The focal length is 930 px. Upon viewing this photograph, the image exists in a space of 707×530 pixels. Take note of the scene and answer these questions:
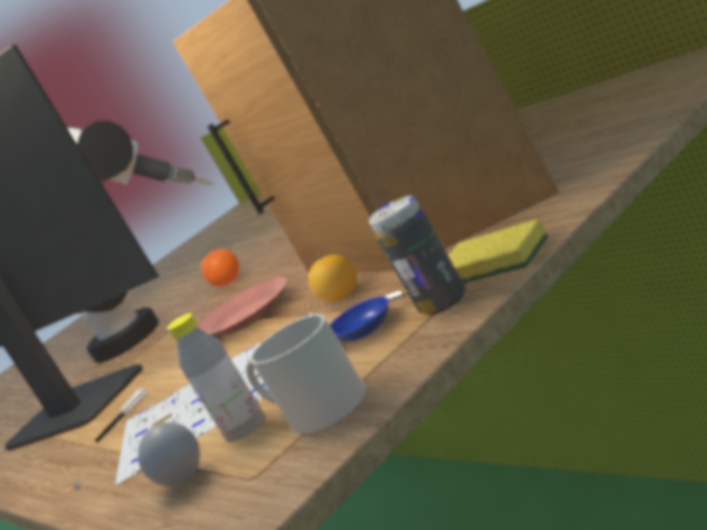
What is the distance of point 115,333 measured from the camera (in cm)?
168.7

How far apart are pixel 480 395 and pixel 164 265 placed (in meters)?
0.852

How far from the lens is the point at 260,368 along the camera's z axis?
92.4cm

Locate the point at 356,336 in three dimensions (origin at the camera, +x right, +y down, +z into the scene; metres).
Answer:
(0.003, 0.082, 1.082)

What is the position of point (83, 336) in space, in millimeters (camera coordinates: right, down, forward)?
(-595, 160, 2017)

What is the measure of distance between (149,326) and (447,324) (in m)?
0.832

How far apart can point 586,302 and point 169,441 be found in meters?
1.226

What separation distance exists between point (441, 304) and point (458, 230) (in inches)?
9.00

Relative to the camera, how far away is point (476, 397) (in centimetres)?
240.0

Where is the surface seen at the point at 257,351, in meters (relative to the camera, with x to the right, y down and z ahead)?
(-0.100, 0.090, 0.966)

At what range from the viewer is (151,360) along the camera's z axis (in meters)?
1.515

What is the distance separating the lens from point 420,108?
1198 millimetres

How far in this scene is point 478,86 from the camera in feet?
3.889

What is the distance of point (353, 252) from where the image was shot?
1331 millimetres

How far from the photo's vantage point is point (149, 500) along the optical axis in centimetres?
99.1

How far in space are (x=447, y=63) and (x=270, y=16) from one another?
231 millimetres

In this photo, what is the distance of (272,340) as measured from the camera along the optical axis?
0.983 metres
